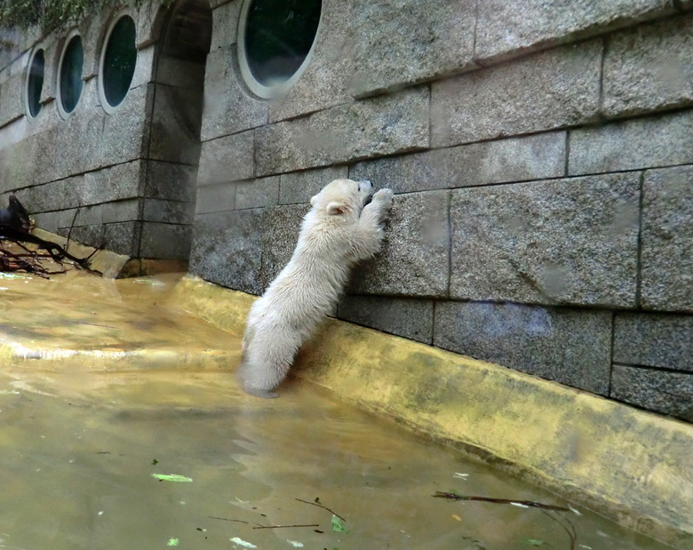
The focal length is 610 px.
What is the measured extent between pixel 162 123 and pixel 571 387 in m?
5.82

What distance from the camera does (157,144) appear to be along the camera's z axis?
281 inches

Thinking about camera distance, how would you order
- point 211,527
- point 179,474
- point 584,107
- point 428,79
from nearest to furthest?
point 211,527 < point 179,474 < point 584,107 < point 428,79

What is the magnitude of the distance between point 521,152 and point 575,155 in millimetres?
317

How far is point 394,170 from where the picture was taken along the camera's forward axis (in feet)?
13.1

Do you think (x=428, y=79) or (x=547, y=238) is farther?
(x=428, y=79)

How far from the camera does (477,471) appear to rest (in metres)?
2.83

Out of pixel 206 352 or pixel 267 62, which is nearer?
pixel 206 352

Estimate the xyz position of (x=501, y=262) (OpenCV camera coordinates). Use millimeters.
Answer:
(835, -67, 3269)

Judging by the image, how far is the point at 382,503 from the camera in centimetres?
234

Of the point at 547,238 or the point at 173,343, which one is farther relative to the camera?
the point at 173,343

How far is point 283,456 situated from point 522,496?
41.4 inches

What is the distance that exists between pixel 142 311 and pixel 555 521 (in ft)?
14.4

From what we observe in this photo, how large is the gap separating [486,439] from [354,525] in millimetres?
1129

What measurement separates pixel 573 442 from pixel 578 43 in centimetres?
189

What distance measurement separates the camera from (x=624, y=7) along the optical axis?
8.90 ft

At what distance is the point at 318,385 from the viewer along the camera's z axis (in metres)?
4.15

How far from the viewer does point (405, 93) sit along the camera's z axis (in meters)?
3.88

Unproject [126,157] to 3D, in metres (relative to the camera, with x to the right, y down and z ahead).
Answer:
(-2.66, -1.42, 7.32)

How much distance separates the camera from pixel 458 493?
251 cm

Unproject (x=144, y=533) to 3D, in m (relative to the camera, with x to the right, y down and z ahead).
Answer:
(-0.62, 0.80, 1.87)

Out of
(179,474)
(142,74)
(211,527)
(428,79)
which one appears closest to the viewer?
(211,527)

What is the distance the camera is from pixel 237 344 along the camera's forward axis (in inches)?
188
